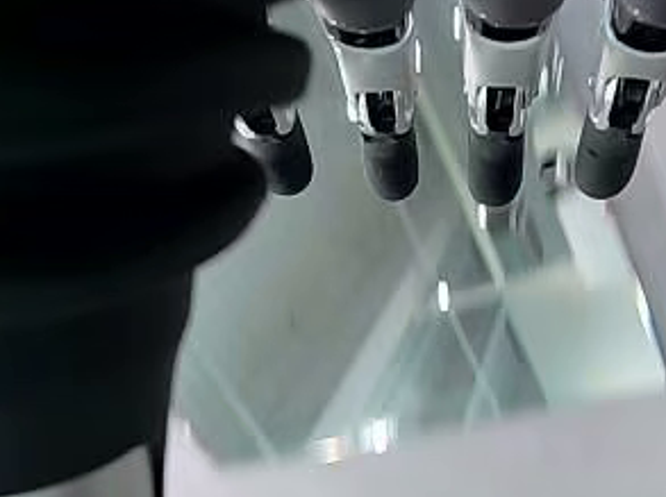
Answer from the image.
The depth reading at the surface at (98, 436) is 7.5cm.
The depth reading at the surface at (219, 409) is 89.7cm.
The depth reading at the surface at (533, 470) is 77.2cm.
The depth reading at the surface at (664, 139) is 59.6cm.
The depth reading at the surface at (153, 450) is 8.4cm.
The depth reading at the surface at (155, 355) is 7.9cm.
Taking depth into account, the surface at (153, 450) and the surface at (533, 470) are 76.6cm apart.
